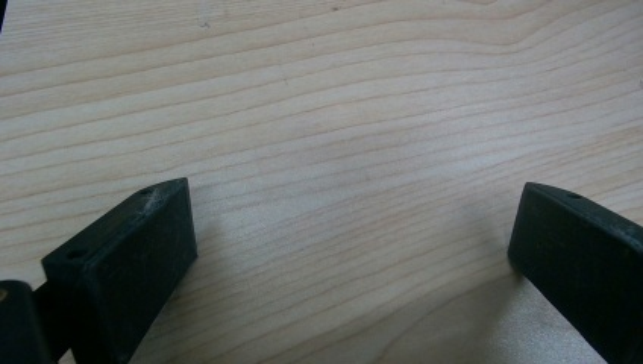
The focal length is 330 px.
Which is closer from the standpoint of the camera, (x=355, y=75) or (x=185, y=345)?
(x=185, y=345)

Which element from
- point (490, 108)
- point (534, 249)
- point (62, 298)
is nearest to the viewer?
point (62, 298)

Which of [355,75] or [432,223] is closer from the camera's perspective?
[432,223]

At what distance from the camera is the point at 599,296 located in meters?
0.06

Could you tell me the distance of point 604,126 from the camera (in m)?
0.12

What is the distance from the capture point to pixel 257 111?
0.390 feet

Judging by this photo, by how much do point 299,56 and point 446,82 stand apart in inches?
2.27

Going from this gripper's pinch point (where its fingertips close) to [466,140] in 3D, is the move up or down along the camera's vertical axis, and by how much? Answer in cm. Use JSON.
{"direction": "up", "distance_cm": 2.2}

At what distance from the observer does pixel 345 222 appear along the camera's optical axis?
10.2 centimetres

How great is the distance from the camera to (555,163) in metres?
0.11

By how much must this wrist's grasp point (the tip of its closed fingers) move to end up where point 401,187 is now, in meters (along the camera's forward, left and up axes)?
(-0.007, -0.016, 0.006)

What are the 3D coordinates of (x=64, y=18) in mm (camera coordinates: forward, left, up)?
(137, 108, 68)

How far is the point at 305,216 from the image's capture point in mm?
103

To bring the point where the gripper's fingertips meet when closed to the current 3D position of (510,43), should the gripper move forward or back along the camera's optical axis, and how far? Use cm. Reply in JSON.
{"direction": "forward", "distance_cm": 2.1}

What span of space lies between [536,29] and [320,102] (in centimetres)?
9.9

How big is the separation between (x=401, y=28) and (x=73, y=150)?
13.2 cm

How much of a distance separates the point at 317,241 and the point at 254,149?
3.9 cm

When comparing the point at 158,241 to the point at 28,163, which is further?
the point at 28,163

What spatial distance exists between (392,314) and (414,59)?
95mm

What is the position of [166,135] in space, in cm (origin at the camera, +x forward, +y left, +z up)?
(11.4, 5.4, 1.6)

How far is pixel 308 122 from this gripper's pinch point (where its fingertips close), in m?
0.03

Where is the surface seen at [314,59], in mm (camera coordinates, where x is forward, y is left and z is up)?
(129, 3, 48)

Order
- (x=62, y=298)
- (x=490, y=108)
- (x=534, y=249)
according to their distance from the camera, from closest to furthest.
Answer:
(x=62, y=298) → (x=534, y=249) → (x=490, y=108)

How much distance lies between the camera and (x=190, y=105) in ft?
0.39

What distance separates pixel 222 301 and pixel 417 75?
4.13 inches

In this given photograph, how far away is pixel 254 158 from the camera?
0.11 meters

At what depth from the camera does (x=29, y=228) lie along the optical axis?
0.10 meters
